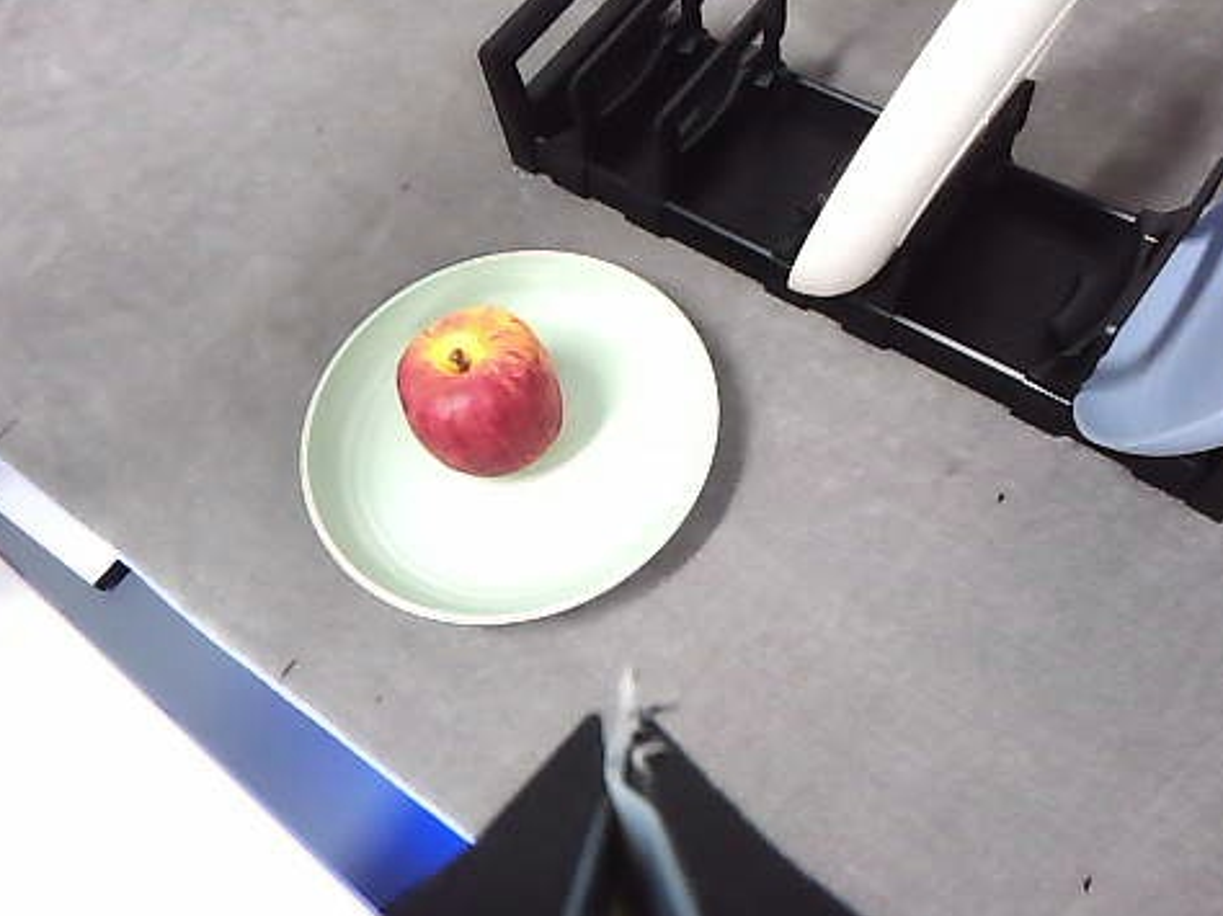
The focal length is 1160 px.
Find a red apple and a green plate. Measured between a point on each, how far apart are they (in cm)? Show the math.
Red apple: at (478, 385), depth ≈ 49.8 cm
Green plate: at (602, 460), depth ≈ 55.0 cm
Difference across the image ≈ 6.0 cm
Depth difference = 55.0 - 49.8 = 5.2 cm
Distance = sqrt(difference across the image^2 + depth difference^2) = sqrt(6.0^2 + 5.2^2) = 7.9 cm
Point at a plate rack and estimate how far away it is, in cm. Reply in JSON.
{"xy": [811, 166], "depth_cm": 60.5}
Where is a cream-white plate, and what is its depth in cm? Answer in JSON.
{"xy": [961, 73], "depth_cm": 39.4}
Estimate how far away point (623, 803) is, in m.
0.109
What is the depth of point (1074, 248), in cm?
56.2
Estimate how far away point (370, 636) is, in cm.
53.5
